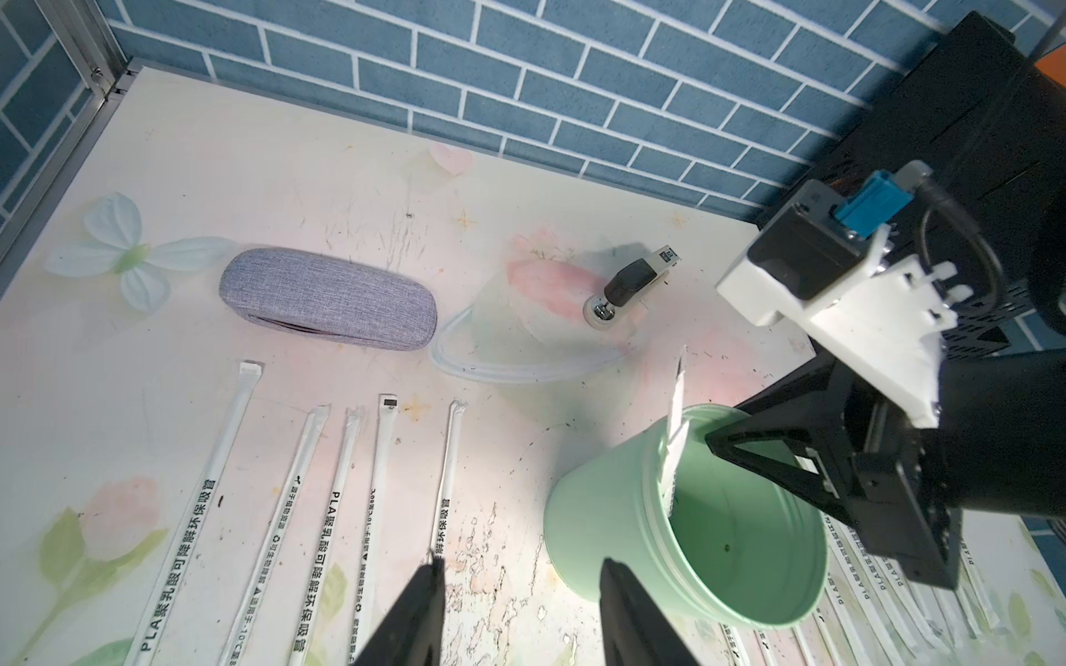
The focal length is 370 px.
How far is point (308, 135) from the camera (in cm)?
40.4
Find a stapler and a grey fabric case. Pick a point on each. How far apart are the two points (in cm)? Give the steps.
Stapler: at (634, 282), depth ≈ 38.0 cm
Grey fabric case: at (326, 306), depth ≈ 29.5 cm
Gap across the image ≈ 27.1 cm
Depth gap = 38.0 - 29.5 = 8.5 cm
Distance = √(gap across the image² + depth gap²) = √(27.1² + 8.5²) = 28.4 cm
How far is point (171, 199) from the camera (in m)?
0.329
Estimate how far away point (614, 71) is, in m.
0.438
